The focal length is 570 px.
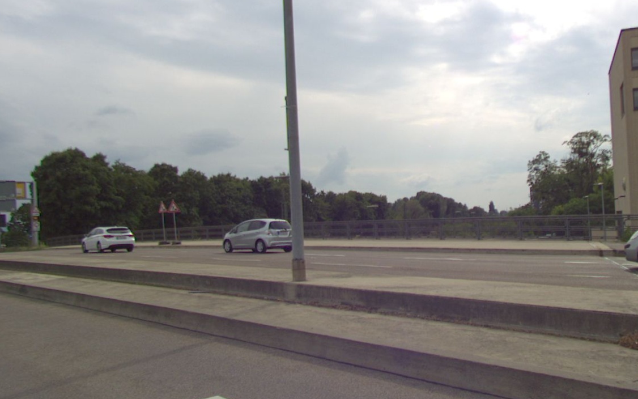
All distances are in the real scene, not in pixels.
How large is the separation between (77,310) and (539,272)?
9569 mm

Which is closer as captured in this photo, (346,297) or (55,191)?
(346,297)

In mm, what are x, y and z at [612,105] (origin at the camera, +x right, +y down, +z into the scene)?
(24824, -7800, 45309)

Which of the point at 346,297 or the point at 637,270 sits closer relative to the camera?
the point at 346,297

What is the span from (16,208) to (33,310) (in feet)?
45.4

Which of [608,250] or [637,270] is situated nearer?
[637,270]

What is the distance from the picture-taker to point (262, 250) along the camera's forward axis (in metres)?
25.1

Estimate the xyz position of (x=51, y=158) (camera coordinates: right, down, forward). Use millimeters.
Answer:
(-32443, -4799, 74413)

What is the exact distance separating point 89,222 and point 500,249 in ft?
215

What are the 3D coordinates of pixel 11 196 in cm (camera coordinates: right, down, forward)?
(-1199, -6, 2408)

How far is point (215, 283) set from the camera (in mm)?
10684

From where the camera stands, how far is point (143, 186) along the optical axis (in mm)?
82555

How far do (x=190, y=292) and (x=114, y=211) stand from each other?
70.1 meters

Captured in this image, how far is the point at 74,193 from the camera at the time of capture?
250ft

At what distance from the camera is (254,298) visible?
9434 millimetres

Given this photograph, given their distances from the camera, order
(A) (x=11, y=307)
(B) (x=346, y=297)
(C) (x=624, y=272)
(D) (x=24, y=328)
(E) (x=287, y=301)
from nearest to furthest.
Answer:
(B) (x=346, y=297) → (E) (x=287, y=301) → (D) (x=24, y=328) → (C) (x=624, y=272) → (A) (x=11, y=307)

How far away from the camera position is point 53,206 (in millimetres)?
72222

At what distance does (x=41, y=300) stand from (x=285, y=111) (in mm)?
7695

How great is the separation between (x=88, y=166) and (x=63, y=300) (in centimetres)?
6745

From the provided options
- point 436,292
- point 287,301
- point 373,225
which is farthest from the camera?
point 373,225

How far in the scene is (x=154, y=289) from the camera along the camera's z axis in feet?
39.1

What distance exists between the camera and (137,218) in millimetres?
82080

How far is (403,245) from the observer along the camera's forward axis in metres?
26.1
